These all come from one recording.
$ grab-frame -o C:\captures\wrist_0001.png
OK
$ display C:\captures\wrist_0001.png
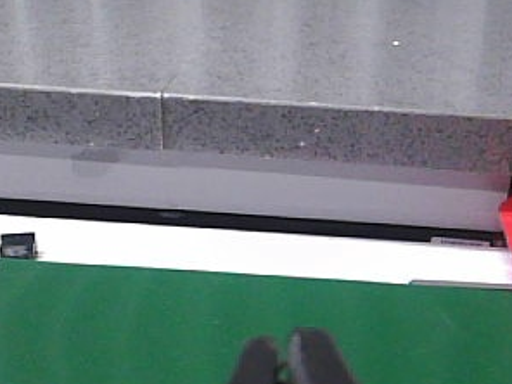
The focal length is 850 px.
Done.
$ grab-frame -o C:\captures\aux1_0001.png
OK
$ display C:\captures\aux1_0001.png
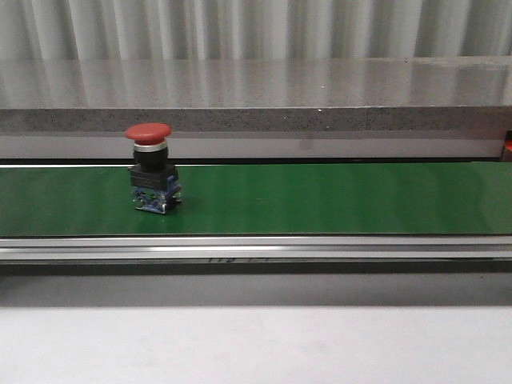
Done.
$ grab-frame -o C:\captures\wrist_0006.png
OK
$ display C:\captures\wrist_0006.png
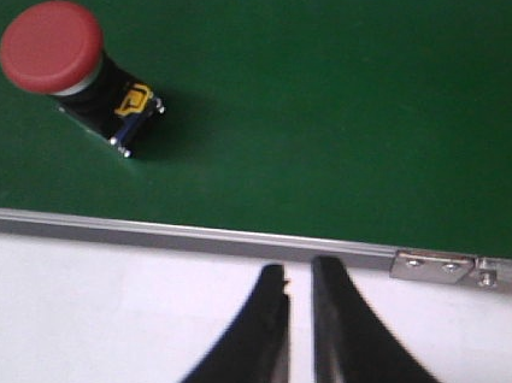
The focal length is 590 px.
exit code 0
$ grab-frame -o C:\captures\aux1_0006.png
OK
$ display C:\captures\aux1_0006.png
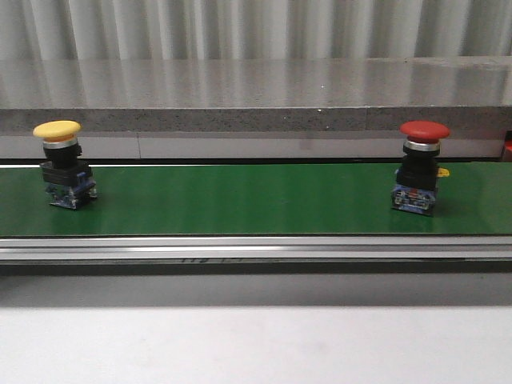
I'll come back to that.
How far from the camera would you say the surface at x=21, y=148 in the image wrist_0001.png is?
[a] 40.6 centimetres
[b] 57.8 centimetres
[b] 57.8 centimetres
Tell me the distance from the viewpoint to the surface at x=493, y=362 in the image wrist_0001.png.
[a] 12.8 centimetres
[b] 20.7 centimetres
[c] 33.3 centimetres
[c] 33.3 centimetres
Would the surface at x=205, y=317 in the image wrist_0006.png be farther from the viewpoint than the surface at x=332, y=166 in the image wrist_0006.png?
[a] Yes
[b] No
[a] Yes
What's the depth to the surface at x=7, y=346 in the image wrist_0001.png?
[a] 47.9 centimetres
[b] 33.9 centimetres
[b] 33.9 centimetres
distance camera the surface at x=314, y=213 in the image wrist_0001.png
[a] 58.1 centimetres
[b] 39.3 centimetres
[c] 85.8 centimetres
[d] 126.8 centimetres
[a] 58.1 centimetres
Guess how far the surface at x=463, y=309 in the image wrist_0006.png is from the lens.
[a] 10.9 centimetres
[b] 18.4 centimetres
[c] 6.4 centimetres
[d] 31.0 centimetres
[d] 31.0 centimetres
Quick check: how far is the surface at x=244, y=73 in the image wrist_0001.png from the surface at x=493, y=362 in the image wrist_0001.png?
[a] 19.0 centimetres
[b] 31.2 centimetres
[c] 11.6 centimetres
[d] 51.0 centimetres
[b] 31.2 centimetres
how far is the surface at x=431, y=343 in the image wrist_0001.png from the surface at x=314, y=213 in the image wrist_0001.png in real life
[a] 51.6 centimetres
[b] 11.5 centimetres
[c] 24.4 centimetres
[c] 24.4 centimetres
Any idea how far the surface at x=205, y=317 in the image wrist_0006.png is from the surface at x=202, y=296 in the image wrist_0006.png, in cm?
1.1 centimetres
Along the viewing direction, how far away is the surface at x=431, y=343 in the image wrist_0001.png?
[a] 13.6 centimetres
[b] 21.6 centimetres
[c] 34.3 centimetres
[c] 34.3 centimetres
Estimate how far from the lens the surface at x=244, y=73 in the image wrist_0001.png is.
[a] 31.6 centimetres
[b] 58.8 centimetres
[b] 58.8 centimetres
